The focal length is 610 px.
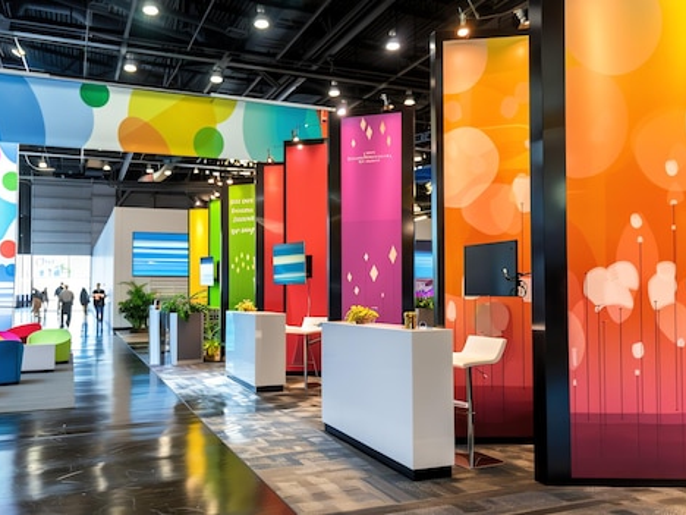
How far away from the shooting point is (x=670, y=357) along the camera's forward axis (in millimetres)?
3889

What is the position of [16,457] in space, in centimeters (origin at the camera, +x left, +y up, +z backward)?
(245, -150, -455)

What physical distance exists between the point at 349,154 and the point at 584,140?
3.81 meters

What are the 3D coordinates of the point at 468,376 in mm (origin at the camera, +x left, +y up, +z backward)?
(-895, -849, -4350)

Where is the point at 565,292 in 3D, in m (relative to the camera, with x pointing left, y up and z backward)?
(-1.42, -0.23, -3.90)

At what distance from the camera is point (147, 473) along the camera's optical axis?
13.6 feet

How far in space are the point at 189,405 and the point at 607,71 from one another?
5159 millimetres

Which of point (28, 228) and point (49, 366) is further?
point (28, 228)

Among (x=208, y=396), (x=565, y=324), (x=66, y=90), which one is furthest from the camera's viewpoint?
(x=208, y=396)

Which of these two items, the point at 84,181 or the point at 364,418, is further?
the point at 84,181

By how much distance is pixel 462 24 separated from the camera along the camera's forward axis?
210 inches

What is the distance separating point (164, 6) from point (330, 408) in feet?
22.1

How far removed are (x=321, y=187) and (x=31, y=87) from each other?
14.2 ft

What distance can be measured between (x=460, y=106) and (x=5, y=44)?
392 inches

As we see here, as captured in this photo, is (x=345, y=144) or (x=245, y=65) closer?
(x=345, y=144)

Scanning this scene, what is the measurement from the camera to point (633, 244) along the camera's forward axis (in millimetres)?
3953

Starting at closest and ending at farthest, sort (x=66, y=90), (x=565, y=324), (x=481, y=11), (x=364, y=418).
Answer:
(x=565, y=324), (x=364, y=418), (x=66, y=90), (x=481, y=11)

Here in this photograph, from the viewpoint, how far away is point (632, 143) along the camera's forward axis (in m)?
3.98

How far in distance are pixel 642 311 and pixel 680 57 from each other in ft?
5.46

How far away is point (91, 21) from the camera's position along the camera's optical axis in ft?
31.2

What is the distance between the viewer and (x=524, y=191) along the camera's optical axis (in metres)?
5.09

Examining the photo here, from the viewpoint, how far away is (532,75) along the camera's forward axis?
404 centimetres

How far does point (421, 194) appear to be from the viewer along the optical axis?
22.4m
